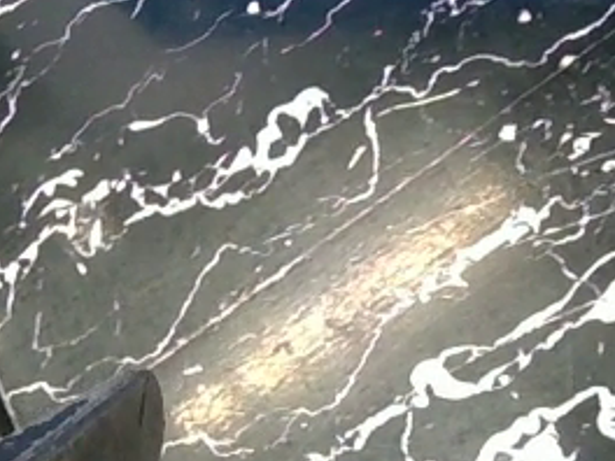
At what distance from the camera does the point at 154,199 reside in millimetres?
425

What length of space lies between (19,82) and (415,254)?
0.753ft

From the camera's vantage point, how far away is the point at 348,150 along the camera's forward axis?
1.271ft

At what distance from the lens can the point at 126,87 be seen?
0.445 metres

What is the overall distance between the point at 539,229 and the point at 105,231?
7.90 inches

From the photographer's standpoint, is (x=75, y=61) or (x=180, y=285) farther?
(x=75, y=61)

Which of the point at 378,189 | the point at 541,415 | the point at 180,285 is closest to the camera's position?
the point at 541,415

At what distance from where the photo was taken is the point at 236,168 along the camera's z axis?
410mm

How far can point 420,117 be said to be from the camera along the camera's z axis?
375 mm

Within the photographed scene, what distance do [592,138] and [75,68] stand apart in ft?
0.830

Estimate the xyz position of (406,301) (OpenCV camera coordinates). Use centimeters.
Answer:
(4.0, 2.8, 36.1)

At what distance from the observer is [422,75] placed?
379 mm

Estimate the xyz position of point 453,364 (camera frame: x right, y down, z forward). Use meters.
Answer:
(0.056, 0.052, 0.347)

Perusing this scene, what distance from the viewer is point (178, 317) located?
0.406 meters

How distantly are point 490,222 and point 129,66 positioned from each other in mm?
195

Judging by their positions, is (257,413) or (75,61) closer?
(257,413)

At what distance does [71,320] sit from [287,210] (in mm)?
116

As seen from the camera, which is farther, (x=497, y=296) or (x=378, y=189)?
(x=378, y=189)

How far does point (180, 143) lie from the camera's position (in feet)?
1.394

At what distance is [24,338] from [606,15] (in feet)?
0.970

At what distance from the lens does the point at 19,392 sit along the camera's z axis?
0.435m

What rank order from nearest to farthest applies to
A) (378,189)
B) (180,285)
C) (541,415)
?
(541,415), (378,189), (180,285)

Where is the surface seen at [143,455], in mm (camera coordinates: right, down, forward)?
(-25, 35, 143)
